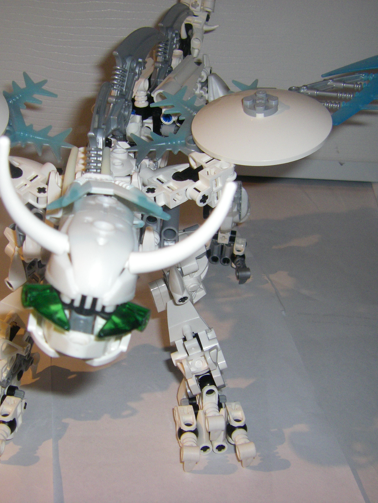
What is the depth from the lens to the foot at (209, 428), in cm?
37.4
